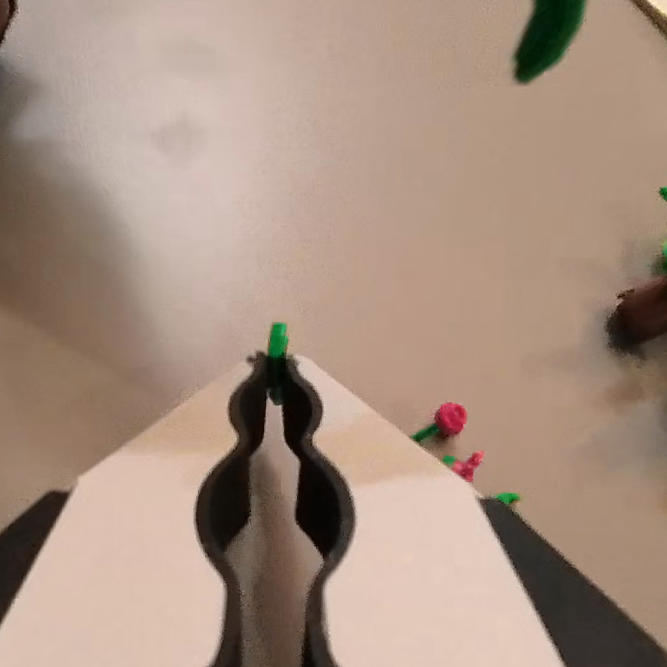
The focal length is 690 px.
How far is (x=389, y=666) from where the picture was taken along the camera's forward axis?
6.8 cm

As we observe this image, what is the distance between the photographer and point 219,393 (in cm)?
11.6

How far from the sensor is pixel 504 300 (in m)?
0.209

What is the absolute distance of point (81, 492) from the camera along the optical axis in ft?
0.295

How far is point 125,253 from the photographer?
0.180 m

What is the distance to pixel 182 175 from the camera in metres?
0.197
